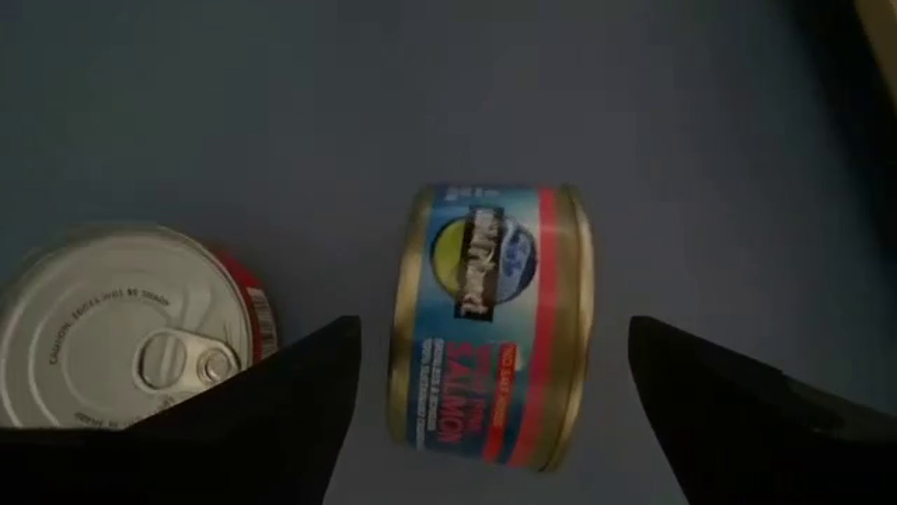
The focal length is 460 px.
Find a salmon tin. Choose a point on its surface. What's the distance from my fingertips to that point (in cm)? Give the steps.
Where the fingertips would meet: pixel (497, 333), depth ≈ 10.9 cm
Salmon tin: pixel (489, 323), depth ≈ 10.1 cm
Forward = object depth - fingertip depth = 10.1 - 10.9 = -0.8 cm
Right of the fingertips ≈ -0.2 cm
Down from the fingertips ≈ -0.4 cm
Straight-line distance = √(forward² + right² + down²) = √((-0.8)² + (-0.2)² + (-0.4)²) = 0.9 cm
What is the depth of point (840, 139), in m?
0.207
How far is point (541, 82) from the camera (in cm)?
20.0
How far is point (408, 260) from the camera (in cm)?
10.8
